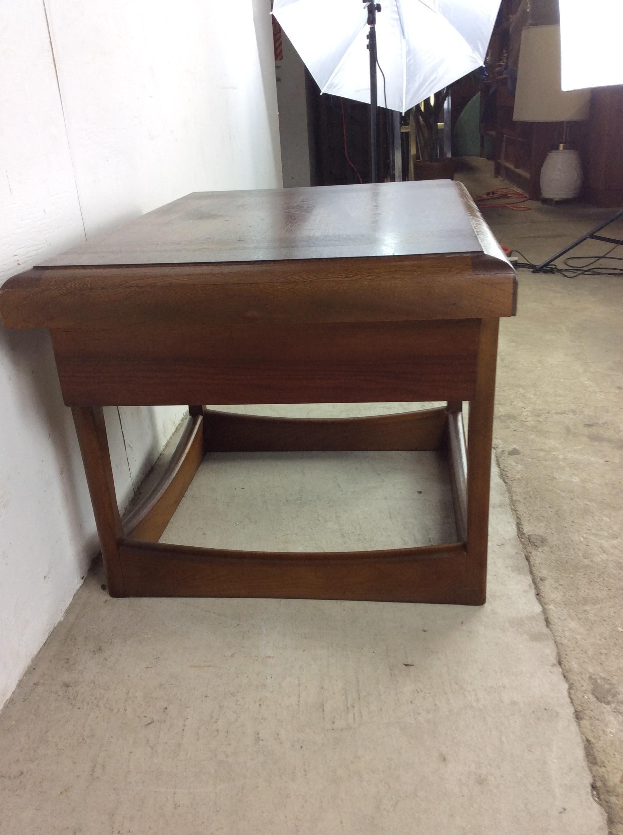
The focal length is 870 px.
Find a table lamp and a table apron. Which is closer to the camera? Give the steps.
Table lamp: at (550, 108), depth ≈ 308.4 cm
Table apron: at (270, 362), depth ≈ 111.5 cm
Comparison: 111.5 < 308.4
Closer: table apron
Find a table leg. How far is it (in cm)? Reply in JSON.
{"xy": [479, 459], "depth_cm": 115.3}
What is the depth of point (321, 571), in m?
1.21
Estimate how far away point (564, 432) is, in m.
1.51
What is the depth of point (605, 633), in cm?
116.7
